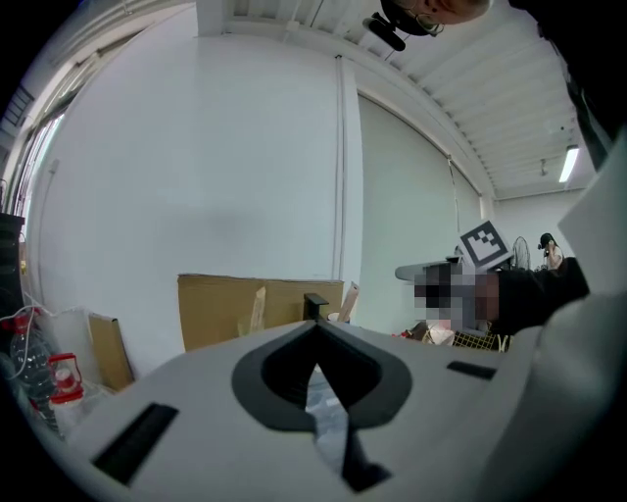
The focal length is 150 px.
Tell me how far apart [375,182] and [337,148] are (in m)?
0.419

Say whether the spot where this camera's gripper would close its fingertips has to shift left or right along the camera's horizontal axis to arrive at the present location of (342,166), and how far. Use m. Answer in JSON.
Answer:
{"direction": "right", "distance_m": 0.121}

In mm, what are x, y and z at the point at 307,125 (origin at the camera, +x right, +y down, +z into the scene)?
(-33, -569, 550)

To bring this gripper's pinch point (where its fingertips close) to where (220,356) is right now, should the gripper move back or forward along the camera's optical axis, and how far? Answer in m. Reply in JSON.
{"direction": "back", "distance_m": 0.055}

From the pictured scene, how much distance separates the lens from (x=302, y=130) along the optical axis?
542 mm

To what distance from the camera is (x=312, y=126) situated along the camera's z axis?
0.560m

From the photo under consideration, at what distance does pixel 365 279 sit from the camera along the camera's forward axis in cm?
84.3

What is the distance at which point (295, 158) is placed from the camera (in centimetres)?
53.6

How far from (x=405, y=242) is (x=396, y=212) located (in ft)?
0.764

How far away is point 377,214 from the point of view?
35.10 inches

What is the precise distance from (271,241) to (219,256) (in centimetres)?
18.6

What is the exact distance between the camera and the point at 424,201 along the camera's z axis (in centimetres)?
111.5

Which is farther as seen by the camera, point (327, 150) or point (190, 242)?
point (327, 150)

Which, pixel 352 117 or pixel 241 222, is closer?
pixel 241 222

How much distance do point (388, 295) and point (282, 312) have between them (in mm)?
754

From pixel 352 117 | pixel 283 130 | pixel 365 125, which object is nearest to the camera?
pixel 283 130

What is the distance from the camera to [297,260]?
55.0cm

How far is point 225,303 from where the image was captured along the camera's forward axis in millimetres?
433

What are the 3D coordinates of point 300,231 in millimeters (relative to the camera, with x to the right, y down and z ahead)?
(-54, -74, 553)

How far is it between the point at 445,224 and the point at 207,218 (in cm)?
194.8

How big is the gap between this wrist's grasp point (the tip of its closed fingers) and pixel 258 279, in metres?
0.423

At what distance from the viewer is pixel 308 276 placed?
566 mm

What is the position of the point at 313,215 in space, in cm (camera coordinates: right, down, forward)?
(-0.6, -14.3, 57.1)

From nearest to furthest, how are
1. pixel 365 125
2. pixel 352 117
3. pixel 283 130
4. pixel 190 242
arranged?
pixel 190 242 → pixel 283 130 → pixel 352 117 → pixel 365 125

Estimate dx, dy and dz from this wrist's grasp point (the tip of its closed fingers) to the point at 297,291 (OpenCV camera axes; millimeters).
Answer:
(-70, 94, 415)

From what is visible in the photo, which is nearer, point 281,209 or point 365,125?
point 281,209

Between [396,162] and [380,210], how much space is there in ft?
1.717
